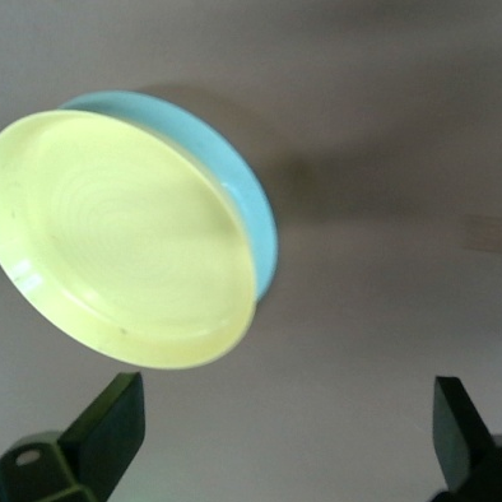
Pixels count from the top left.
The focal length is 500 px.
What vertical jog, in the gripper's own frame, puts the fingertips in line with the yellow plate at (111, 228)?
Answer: 1.1 in up
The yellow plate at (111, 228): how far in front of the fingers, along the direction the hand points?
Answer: 6.0 in
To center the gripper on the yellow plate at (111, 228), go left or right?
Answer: Left
